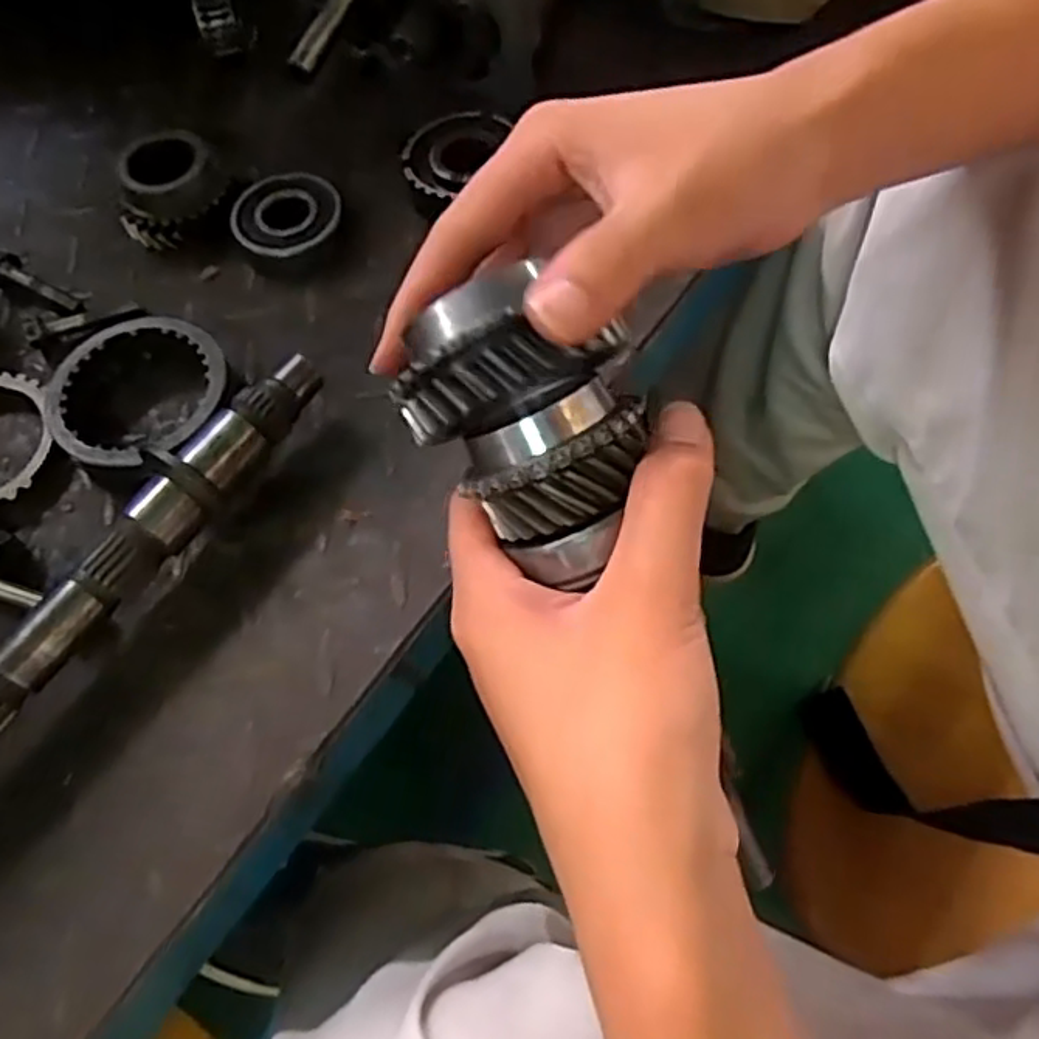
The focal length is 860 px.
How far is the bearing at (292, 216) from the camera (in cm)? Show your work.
Edge pixels: (229, 216), (341, 216)
Real size ≈ 5.0 cm
Size in the image = 341 − 229 = 112 px
Distance = focal length × real size ÷ size in the image = 860 × 5.0 ÷ 112 = 38.4 cm
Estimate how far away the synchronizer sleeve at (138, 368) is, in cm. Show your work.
Edge pixels: (44, 388), (227, 388)
Real size ≈ 7.2 cm
Size in the image = 227 − 44 = 183 px
Distance = focal length × real size ÷ size in the image = 860 × 7.2 ÷ 183 = 33.8 cm
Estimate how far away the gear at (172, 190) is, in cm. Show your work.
Edge pixels: (170, 130), (170, 248)
Real size ≈ 5.5 cm
Size in the image = 248 − 130 = 118 px
Distance = focal length × real size ÷ size in the image = 860 × 5.5 ÷ 118 = 40.1 cm
